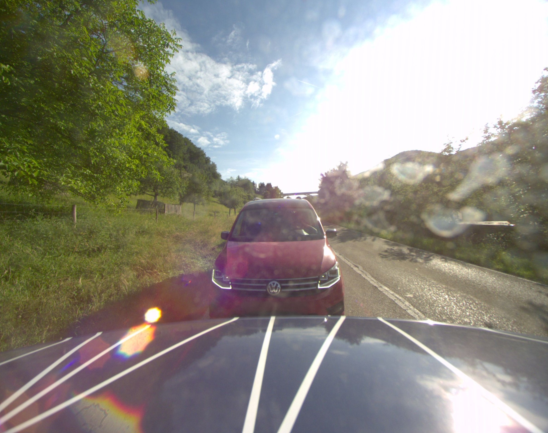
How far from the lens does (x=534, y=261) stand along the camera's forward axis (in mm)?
5932

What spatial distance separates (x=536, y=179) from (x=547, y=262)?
2.49m

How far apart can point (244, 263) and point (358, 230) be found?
12.9m

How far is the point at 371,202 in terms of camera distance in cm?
1709

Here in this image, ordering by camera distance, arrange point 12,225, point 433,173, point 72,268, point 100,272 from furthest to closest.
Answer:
1. point 433,173
2. point 12,225
3. point 100,272
4. point 72,268

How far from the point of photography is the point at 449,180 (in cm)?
1760

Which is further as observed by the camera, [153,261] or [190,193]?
[190,193]

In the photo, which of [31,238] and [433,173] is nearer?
[31,238]

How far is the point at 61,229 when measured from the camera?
621 cm

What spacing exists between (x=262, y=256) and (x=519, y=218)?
8.42 meters

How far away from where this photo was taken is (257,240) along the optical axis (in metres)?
4.15

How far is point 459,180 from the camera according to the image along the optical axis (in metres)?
17.0

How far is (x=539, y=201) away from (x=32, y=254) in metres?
12.1

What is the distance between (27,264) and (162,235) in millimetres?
4518

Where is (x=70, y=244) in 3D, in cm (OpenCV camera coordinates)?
(-527, 72, 538)

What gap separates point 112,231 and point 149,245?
127cm

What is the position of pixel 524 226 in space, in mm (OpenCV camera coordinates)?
(7216, 296, 6004)

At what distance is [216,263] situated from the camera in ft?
9.39

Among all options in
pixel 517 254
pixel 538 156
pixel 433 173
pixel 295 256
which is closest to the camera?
pixel 295 256

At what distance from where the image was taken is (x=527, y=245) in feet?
19.9

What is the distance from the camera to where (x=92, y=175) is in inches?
299

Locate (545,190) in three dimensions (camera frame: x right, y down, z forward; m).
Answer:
(7.02, -0.66, 5.38)

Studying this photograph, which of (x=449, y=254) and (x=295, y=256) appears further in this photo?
(x=449, y=254)
